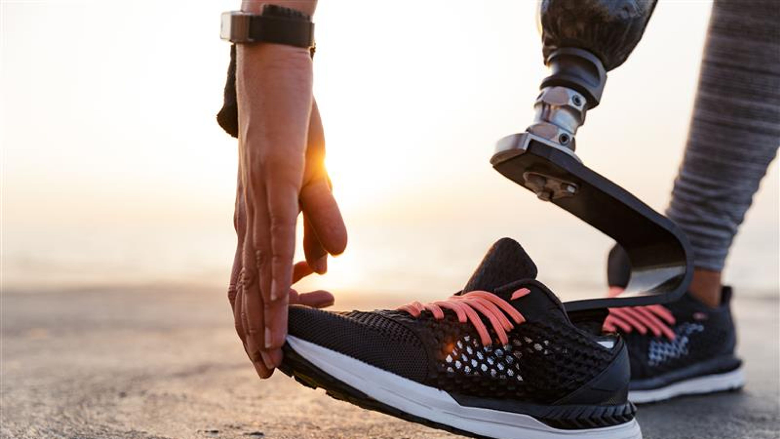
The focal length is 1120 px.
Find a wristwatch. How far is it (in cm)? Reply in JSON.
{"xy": [269, 26], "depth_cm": 72.0}
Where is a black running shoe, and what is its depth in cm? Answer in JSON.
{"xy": [679, 348], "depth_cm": 107.4}
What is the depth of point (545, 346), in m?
0.805
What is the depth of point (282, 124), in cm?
70.9
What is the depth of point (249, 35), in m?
0.720
